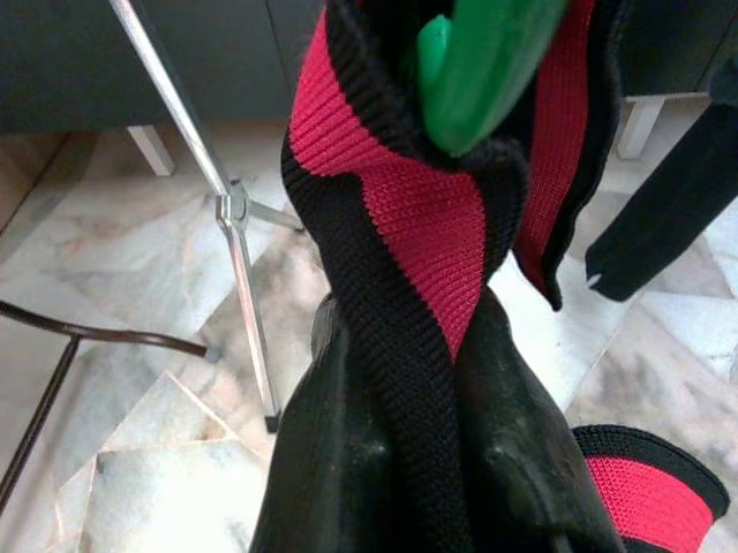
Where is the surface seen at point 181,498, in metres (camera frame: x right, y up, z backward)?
(-0.289, -0.338, -0.709)

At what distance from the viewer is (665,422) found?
708mm

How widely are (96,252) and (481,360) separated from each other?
1166 millimetres

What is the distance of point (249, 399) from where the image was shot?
79.2 centimetres

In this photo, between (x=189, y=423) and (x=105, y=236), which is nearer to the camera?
(x=189, y=423)

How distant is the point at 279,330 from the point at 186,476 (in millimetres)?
281

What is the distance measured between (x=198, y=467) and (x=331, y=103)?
795mm

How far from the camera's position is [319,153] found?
0.199ft

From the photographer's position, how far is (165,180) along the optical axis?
1.171m

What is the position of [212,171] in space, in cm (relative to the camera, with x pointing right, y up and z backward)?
(-20.3, 13.3, -59.7)

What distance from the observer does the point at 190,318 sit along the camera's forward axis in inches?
35.57

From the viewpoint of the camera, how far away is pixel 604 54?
0.074 meters

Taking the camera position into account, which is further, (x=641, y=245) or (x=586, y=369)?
(x=586, y=369)

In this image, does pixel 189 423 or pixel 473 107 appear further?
pixel 189 423

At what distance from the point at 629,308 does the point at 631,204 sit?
9.78 inches

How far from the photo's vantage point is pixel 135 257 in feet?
3.343

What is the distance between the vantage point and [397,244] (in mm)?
58

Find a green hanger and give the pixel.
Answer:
(473, 69)
